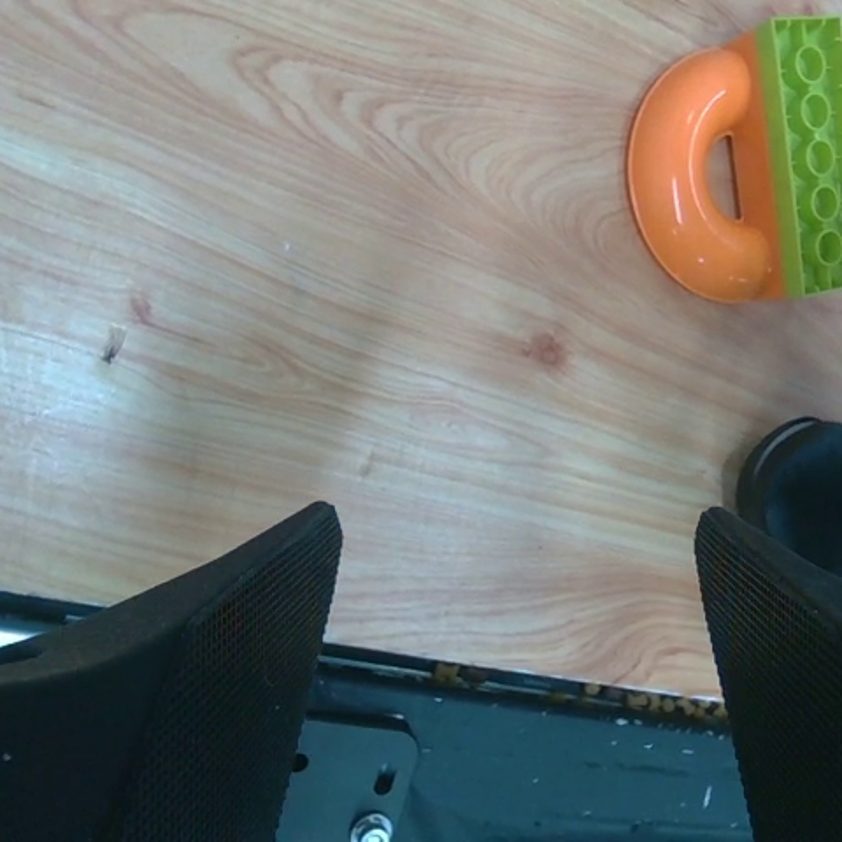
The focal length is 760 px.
**Lateral offset direction of the orange-and-green toy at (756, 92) relative to the TCP: left or right? Tell me briefly.**
Right!

**Is the green brick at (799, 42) within a radius of 30 cm around the gripper fingertips?**
Yes.

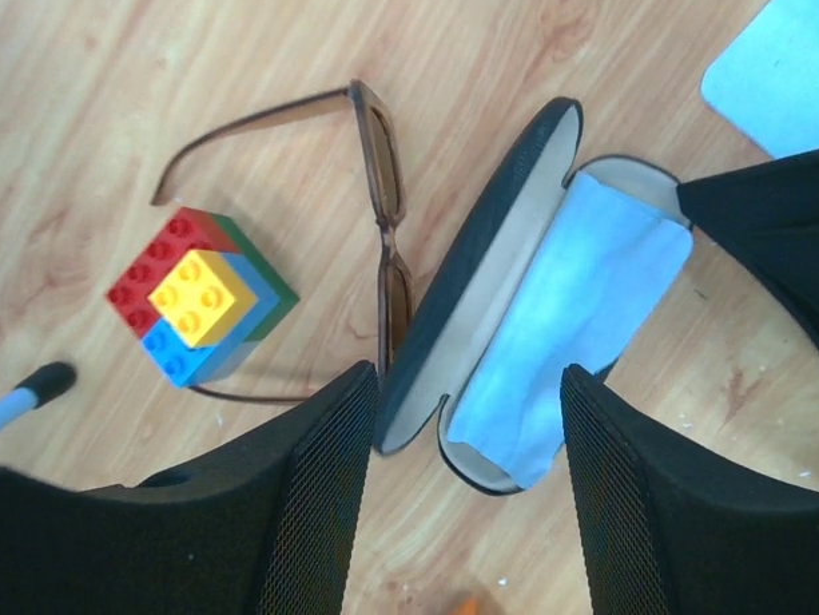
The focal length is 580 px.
**Lateral offset direction of the green brick relative to the TCP: left or right? Tell me briefly.**
Left!

**Is the light-blue cloth at (613, 250) within a radius of 30 cm around the gripper fingertips?**
Yes.

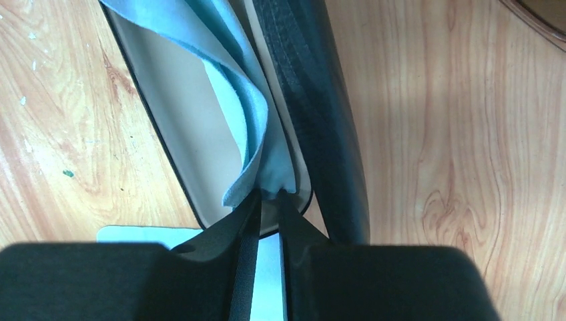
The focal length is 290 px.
**Lateral offset direction of the light-blue cloth at (199, 23) relative to the TCP: left or right? Tell me briefly.**
Left!

